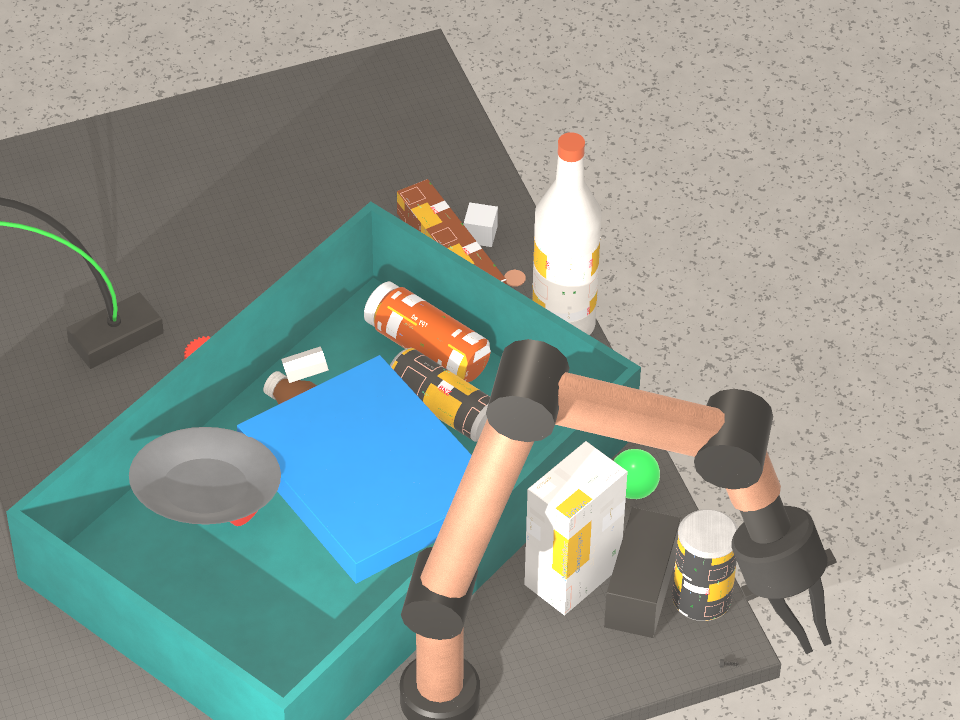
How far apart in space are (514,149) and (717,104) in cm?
36.1

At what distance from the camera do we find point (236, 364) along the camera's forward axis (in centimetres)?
351.5

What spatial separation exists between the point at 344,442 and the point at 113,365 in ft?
1.142

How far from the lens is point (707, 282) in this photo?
16.135ft

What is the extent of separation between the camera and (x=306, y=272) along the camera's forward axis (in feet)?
11.608

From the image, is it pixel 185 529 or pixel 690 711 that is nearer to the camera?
pixel 185 529

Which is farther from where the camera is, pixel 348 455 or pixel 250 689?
pixel 348 455

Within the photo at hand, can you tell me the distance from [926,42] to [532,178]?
0.760 meters

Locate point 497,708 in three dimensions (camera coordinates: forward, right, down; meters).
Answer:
(3.277, 0.019, 0.373)

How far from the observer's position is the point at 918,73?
5.236 meters

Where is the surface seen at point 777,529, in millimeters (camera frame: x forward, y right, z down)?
(2961, 287, 164)

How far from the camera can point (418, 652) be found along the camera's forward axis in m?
3.195

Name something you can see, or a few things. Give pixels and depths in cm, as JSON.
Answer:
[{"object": "can", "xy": [443, 392], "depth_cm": 349.6}, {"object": "block", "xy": [642, 572], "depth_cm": 331.7}]

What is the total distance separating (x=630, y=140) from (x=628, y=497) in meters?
1.763

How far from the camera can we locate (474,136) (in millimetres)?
3838

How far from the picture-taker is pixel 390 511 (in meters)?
3.332

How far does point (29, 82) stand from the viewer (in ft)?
17.072

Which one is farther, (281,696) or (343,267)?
(343,267)
